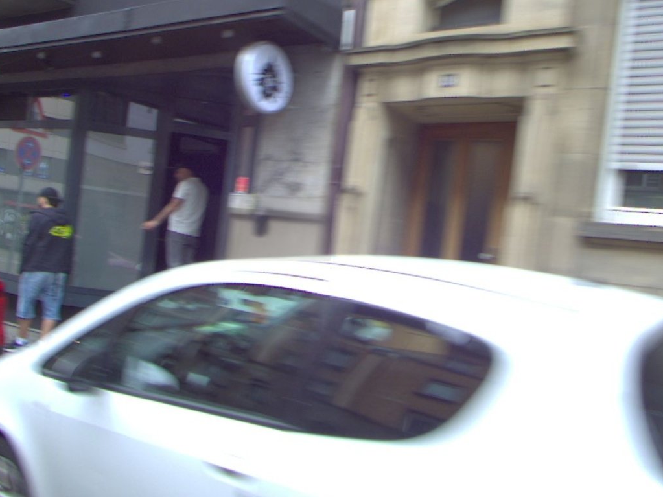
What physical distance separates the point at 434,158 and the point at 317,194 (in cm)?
135

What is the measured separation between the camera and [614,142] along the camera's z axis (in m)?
4.64

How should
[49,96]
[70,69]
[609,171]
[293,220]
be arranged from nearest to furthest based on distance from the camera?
[609,171] < [293,220] < [70,69] < [49,96]

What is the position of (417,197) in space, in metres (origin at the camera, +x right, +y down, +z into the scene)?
(0.84, -0.48, 6.18)

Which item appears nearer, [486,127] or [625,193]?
[625,193]

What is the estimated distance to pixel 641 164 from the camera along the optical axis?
4544 millimetres

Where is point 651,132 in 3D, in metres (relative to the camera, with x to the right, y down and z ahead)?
(2.29, -0.80, 4.48)

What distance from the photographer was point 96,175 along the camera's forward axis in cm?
808

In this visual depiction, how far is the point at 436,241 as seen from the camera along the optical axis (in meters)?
6.59

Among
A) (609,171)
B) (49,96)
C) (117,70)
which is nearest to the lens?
(609,171)

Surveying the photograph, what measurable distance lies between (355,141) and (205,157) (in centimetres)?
826

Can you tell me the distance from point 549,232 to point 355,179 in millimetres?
1716

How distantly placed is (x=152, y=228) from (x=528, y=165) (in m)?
4.49

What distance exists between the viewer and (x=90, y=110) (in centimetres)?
807

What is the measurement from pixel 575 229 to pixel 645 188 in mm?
705

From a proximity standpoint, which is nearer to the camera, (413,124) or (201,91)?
(413,124)

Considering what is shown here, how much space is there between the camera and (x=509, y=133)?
18.7 feet

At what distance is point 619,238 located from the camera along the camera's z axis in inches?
170

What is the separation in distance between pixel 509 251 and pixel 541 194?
0.46 m

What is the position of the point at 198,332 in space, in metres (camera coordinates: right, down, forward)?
(-0.65, 0.40, 3.19)

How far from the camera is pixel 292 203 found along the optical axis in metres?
5.63

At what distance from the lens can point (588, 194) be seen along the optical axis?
14.9 feet

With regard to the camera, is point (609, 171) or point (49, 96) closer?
point (609, 171)
